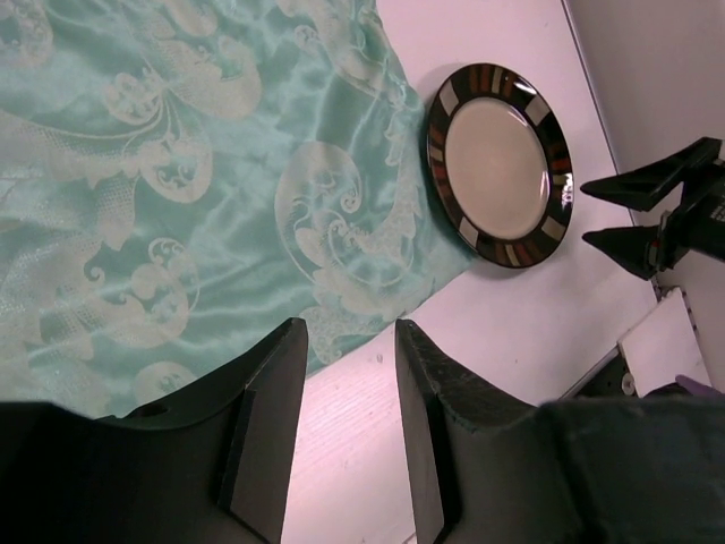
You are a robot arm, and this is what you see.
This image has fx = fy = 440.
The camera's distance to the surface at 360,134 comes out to 0.403m.
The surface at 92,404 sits 0.282m from the camera.
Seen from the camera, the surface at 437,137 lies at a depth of 0.438m.
